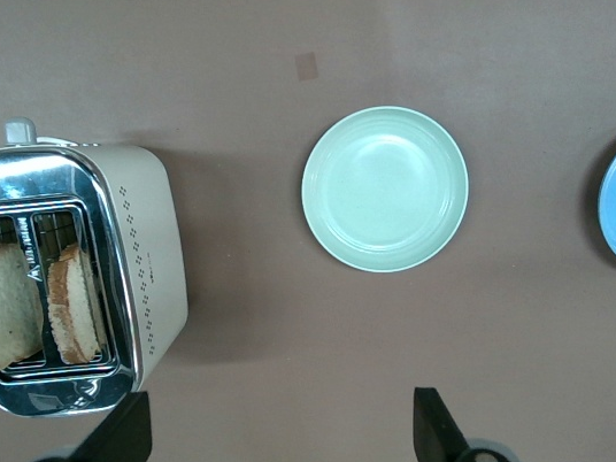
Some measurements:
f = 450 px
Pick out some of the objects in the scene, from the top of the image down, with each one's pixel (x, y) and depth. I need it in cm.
1. light green plate: [385, 189], 54.7 cm
2. bread slice: [76, 321], 36.2 cm

